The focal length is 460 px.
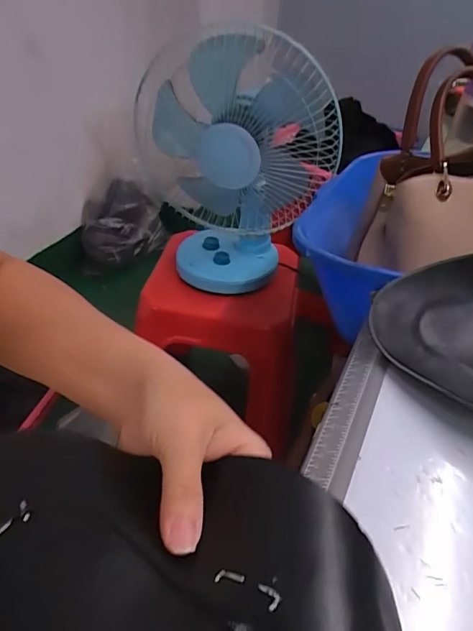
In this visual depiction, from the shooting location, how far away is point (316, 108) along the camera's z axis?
0.649m

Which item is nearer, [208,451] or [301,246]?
[208,451]

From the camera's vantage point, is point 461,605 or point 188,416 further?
point 461,605

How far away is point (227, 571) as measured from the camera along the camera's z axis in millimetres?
180

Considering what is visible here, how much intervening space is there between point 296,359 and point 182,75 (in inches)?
25.81

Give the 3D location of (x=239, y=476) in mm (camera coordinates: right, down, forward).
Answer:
(1, 76, 218)

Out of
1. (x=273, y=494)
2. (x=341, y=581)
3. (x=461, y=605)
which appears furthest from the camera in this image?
(x=461, y=605)

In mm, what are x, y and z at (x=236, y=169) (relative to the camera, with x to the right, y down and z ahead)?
(1, -230, 727)

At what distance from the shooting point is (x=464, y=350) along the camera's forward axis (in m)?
0.400

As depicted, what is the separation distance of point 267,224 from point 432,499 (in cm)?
57.3

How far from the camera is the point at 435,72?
53.6cm

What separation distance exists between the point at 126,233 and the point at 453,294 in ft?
4.649

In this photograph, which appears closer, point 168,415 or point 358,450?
point 168,415

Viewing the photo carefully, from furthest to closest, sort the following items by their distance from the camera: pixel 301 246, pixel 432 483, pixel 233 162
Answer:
pixel 233 162 > pixel 301 246 > pixel 432 483

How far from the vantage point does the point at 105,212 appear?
1705 millimetres

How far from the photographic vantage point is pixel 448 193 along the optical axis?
0.556m

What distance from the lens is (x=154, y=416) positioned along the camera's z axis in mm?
227

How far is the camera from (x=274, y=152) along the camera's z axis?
76.9cm

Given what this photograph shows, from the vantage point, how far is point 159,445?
0.217m

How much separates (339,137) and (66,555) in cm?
67.1

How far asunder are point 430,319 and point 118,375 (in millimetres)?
293

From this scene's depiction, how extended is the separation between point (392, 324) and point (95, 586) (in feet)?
1.076

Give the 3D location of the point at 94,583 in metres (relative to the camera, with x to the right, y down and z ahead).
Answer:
(-0.057, 0.107, 0.186)
